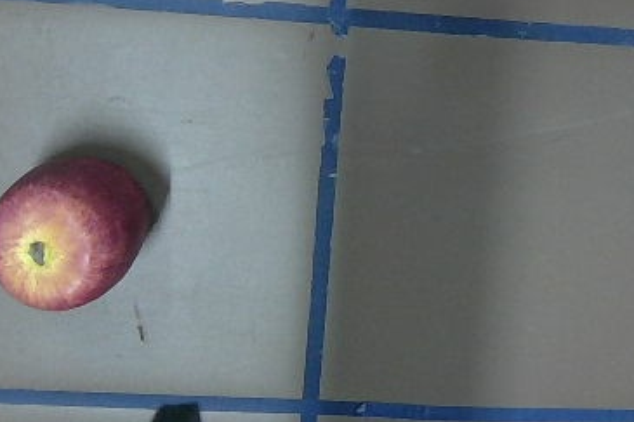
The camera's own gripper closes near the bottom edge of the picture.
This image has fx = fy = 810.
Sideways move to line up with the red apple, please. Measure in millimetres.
About 167 millimeters left, I think.
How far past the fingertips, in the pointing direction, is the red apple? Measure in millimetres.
232 millimeters along the approach axis.
